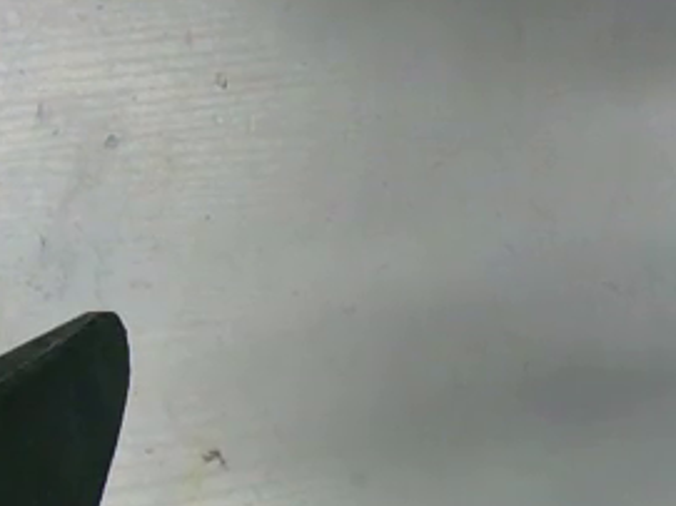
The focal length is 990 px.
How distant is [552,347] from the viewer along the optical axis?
0.32m

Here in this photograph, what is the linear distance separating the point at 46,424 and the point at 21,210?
19.3 cm

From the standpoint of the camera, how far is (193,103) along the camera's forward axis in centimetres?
30.7

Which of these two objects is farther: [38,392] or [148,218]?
[148,218]

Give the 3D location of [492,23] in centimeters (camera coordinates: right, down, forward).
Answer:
(5.0, -7.4, 31.2)

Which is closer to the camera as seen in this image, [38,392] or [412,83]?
[38,392]

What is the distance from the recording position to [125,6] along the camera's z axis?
304 mm

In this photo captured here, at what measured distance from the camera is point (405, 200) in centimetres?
31.2

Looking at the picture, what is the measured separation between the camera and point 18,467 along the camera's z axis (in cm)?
11.6

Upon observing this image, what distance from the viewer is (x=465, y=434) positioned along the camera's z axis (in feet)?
1.04

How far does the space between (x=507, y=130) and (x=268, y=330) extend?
99 millimetres

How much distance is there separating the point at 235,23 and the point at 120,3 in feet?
0.11

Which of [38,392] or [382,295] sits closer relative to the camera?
[38,392]

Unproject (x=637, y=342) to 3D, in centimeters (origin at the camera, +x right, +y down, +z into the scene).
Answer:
(10.0, 3.0, 31.9)

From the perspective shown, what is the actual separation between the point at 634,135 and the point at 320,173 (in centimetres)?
10.4

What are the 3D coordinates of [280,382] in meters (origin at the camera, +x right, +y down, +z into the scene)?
(-0.017, 0.040, 0.312)

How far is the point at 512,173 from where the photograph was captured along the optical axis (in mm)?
314

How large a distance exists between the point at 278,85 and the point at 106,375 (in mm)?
178

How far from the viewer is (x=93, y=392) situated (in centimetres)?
13.9

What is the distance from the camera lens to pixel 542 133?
314 millimetres

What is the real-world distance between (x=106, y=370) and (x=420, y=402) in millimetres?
183
